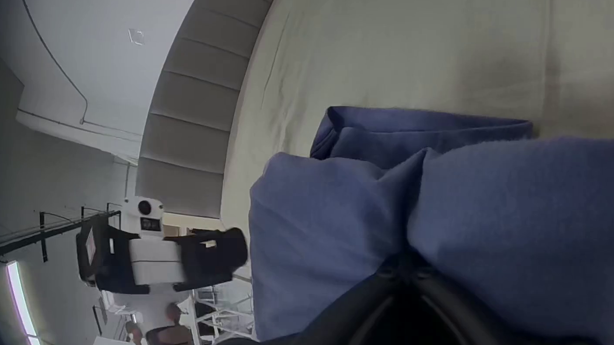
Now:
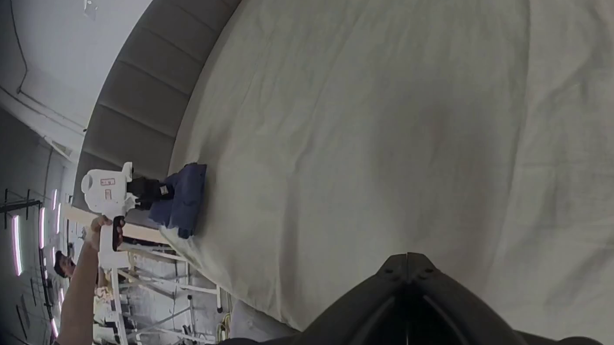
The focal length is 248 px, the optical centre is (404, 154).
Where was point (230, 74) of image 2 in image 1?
[262, 62]
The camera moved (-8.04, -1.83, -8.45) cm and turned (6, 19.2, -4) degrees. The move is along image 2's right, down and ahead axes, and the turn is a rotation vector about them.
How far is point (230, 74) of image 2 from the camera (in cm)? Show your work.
In image 1: (262, 62)
Lens distortion: too large to triangulate
Depth ≈ 51.1 cm
